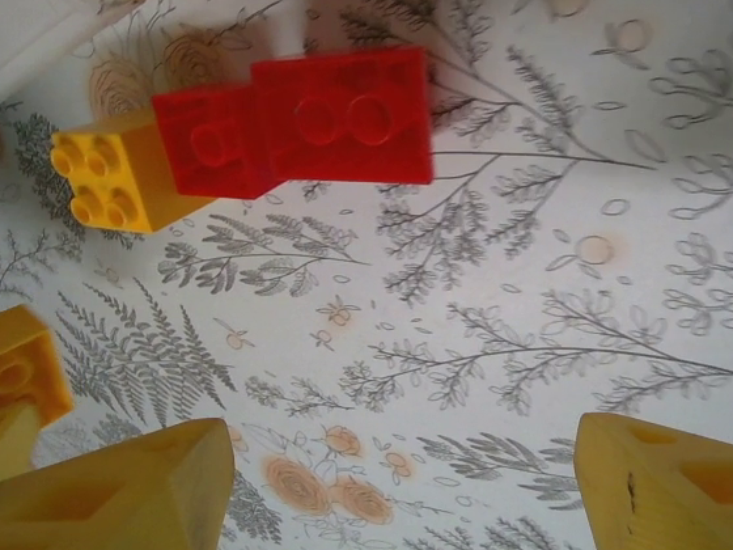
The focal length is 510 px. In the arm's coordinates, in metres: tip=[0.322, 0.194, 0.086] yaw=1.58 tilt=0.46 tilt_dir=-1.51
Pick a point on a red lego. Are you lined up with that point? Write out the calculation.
Red lego: at (339, 117)
Where the gripper would land: (510, 263)
Error right in the image: about -0.041 m
Error up in the image: about 0.045 m
Image right, in the arm's axes = (cos(yaw), sin(yaw)) = (cos(1.58), sin(1.58)) = (-0.009, 1.000)
Image up, in the arm's axes = (-sin(yaw), cos(yaw)) = (-1.000, -0.009)
Move = error right * image right + error up * image up = -0.041 * (-0.009, 1.000) + 0.045 * (-1.000, -0.009) = (-0.045, -0.041) m
Goal = tip + move = (0.322, 0.194) + (-0.045, -0.041) = (0.277, 0.153) m
Distance to move = sqrt((-0.045)^2 + (-0.041)^2) = 0.061 m
Lined up (within 0.02 m)? 0.061 >= 0.02, so no
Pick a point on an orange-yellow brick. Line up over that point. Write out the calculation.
Orange-yellow brick: at (113, 159)
Where the gripper would land: (510, 263)
Error right in the image: about -0.108 m
Error up in the image: about 0.032 m
Image right, in the arm's axes = (cos(yaw), sin(yaw)) = (cos(1.58), sin(1.58)) = (-0.009, 1.000)
Image up, in the arm's axes = (-sin(yaw), cos(yaw)) = (-1.000, -0.009)
Move = error right * image right + error up * image up = -0.108 * (-0.009, 1.000) + 0.032 * (-1.000, -0.009) = (-0.031, -0.108) m
Goal = tip + move = (0.322, 0.194) + (-0.031, -0.108) = (0.291, 0.086) m
Distance to move = sqrt((-0.031)^2 + (-0.108)^2) = 0.112 m
Lined up to begin with (within 0.02 m)? 0.112 >= 0.02, so no
